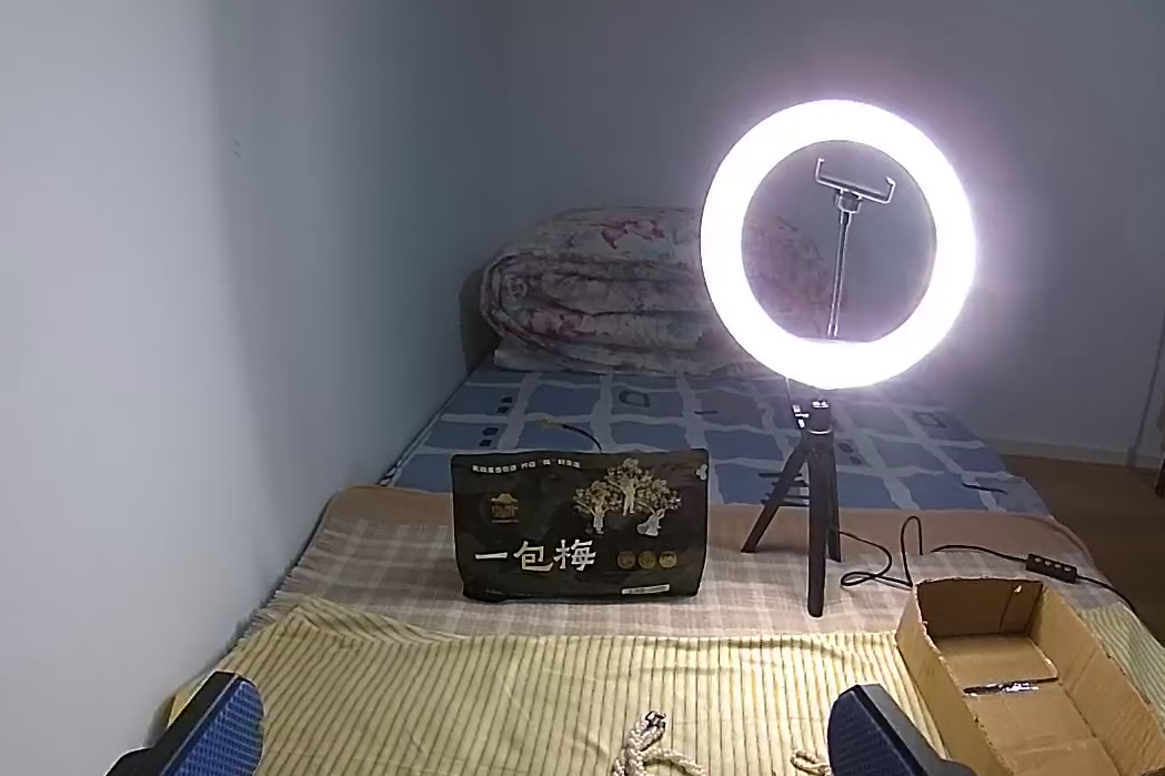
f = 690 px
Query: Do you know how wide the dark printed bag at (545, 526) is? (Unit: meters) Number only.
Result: 0.140
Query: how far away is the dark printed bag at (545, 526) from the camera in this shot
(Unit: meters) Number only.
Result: 0.633
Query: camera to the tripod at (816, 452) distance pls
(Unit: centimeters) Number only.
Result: 62.1
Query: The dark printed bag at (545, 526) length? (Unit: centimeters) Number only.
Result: 23.5
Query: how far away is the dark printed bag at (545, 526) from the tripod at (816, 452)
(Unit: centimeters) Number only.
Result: 26.9
